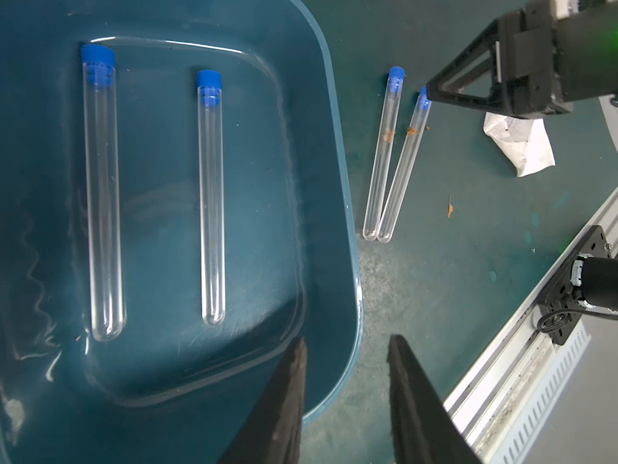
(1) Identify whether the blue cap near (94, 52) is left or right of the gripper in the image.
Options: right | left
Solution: left
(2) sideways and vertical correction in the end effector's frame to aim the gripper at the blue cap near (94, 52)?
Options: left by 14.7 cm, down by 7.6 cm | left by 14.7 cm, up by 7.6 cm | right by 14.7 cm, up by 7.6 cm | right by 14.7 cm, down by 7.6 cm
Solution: left by 14.7 cm, up by 7.6 cm
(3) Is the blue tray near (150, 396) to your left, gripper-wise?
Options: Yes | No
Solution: Yes
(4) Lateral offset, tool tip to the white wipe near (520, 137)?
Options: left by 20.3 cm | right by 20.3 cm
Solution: right by 20.3 cm
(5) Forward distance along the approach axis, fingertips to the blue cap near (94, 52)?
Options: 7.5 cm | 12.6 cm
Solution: 12.6 cm
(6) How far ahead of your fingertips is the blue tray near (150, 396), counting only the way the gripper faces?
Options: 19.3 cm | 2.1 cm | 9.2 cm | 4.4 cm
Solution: 4.4 cm
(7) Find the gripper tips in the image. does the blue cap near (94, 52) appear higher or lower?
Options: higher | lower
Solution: higher
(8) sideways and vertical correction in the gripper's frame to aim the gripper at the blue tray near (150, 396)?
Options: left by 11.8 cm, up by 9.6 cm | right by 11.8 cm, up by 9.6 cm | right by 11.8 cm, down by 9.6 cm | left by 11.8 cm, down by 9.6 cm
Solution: left by 11.8 cm, down by 9.6 cm
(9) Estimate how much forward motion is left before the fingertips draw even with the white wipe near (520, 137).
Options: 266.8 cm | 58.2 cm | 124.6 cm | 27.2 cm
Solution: 27.2 cm
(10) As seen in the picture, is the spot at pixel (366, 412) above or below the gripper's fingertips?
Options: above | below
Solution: below
